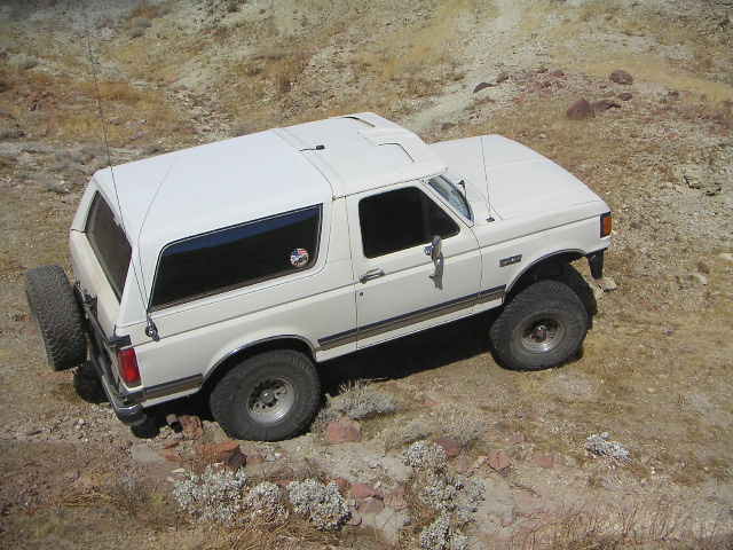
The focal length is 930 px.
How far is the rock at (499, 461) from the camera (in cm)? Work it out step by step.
Opposite edges: (487, 462), (511, 462)
True span: about 18.6 cm
Span in pixels = 511 - 487 = 24 px
Distance from the camera = focal length * true span / span in pixels = 930 * 18.6 / 24 = 720.8 cm
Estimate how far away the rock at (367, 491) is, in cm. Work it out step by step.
Opposite edges: (350, 491), (380, 493)
True span: about 23.1 cm
Span in pixels = sqrt((380 - 350)^2 + (493 - 491)^2) = 30 px
Distance from the camera = focal length * true span / span in pixels = 930 * 23.1 / 30 = 716.1 cm
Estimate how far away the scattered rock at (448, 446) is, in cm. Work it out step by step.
Opposite edges: (442, 437), (456, 456)
True span: about 19.7 cm
Span in pixels = sqrt((456 - 442)^2 + (456 - 437)^2) = 24 px
Distance from the camera = focal length * true span / span in pixels = 930 * 19.7 / 24 = 763.4 cm
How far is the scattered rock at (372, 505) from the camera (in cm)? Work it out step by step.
Opposite edges: (358, 505), (384, 505)
True span: about 19.8 cm
Span in pixels = 384 - 358 = 26 px
Distance from the camera = focal length * true span / span in pixels = 930 * 19.8 / 26 = 708.2 cm
